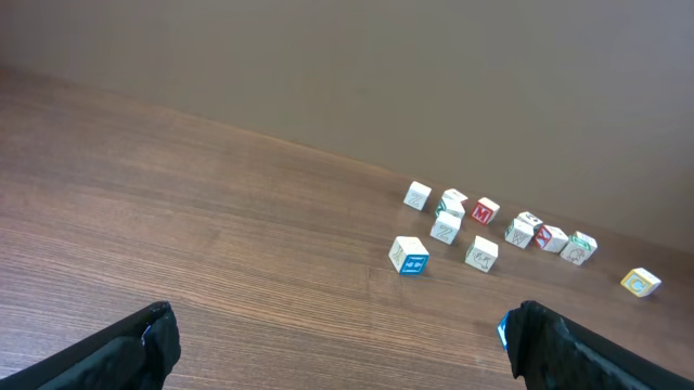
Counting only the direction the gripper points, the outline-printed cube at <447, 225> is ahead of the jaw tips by 0.333 m.
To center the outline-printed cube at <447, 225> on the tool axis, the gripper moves 0.131 m right and 0.170 m down.
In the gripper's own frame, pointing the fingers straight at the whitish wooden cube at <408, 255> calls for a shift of 0.065 m right and 0.155 m down.
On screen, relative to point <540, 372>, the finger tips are higher.
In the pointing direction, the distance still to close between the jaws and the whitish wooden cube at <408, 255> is 0.245 m.
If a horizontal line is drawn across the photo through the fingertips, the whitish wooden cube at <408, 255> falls above it.
